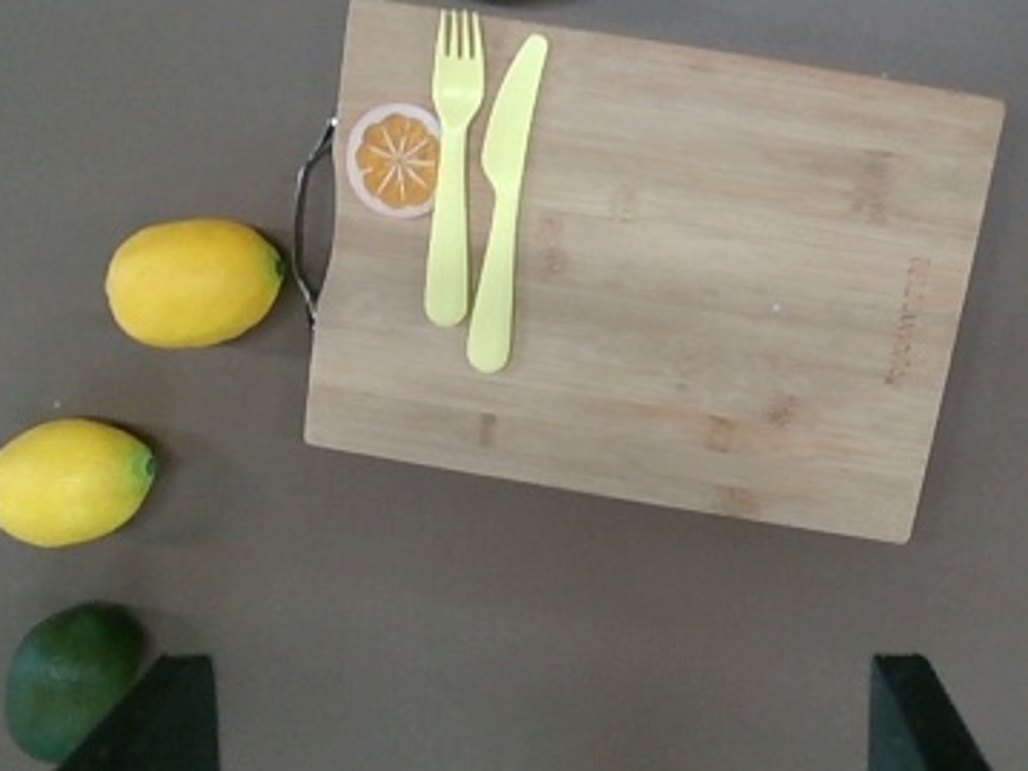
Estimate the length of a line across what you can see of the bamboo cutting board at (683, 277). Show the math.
Physical size ≈ 32.4 cm
Edges: (333, 220), (957, 322)
Apparent size = √((957 - 333)² + (322 - 220)²) = 632 px
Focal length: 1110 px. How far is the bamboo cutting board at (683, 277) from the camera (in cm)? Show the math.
Distance from the camera = focal length × physical size / apparent size = 1110 × 32.4 / 632 = 56.9 cm
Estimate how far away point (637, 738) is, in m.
0.630
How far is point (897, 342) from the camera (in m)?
0.570
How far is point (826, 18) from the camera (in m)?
0.555
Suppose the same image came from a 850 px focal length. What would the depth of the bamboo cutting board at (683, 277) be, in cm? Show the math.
Distance from the camera = focal length × physical size / apparent size = 850 × 32.4 / 632 = 43.6 cm
